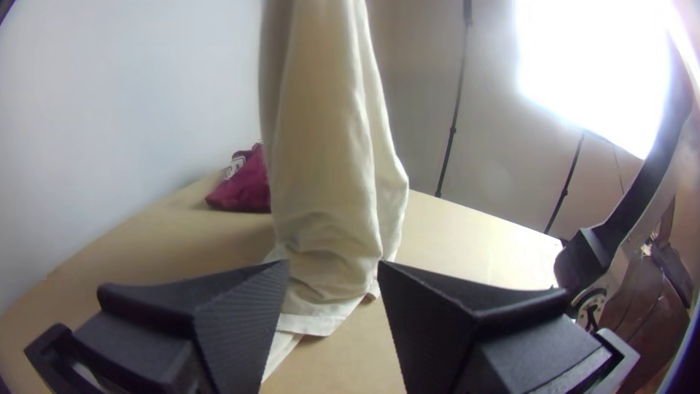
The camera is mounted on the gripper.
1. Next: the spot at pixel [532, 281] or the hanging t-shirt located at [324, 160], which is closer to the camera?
the hanging t-shirt located at [324, 160]
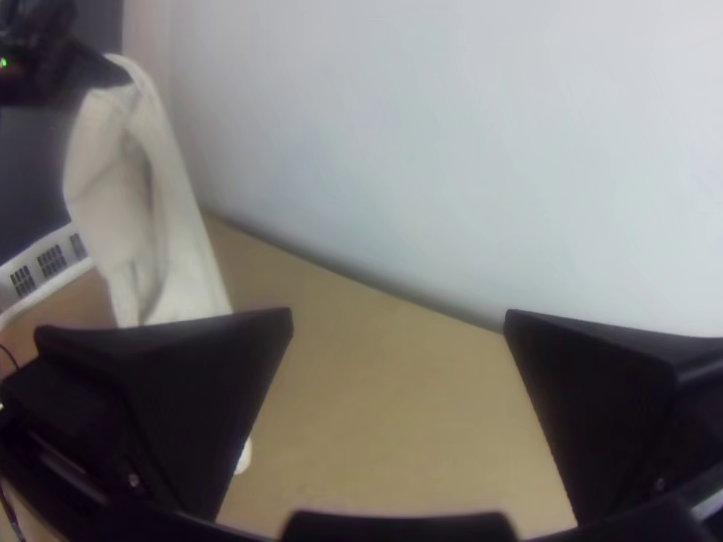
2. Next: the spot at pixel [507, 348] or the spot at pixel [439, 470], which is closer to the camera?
the spot at pixel [439, 470]
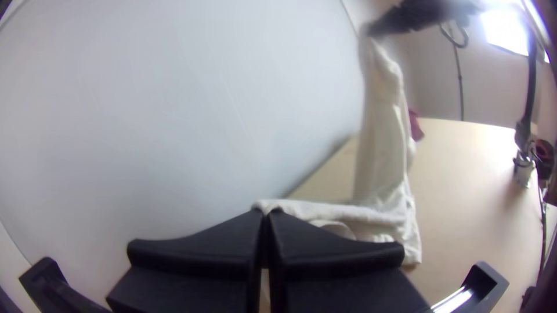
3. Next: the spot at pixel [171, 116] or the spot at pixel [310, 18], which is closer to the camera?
the spot at pixel [171, 116]
